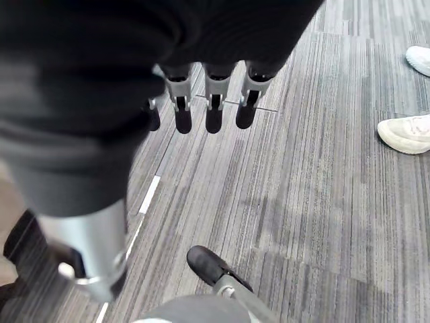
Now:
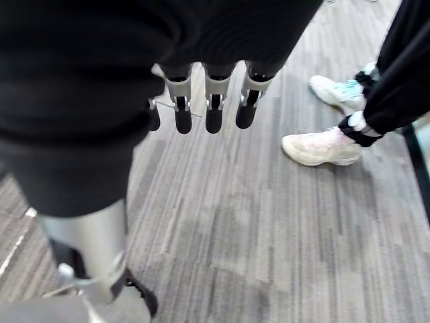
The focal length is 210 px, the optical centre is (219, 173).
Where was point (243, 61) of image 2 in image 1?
on the gripper
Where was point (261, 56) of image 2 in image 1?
on the gripper
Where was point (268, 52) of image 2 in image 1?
on the gripper
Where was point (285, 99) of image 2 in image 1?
on the gripper
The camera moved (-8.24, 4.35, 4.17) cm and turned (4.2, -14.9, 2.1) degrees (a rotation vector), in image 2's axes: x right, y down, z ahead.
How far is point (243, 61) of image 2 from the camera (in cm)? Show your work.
Match in image 1: it moves with the camera, so can't triangulate
Estimated depth ≈ 6.5 cm
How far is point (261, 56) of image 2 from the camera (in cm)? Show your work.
Match in image 1: it moves with the camera, so can't triangulate
Estimated depth ≈ 5.7 cm
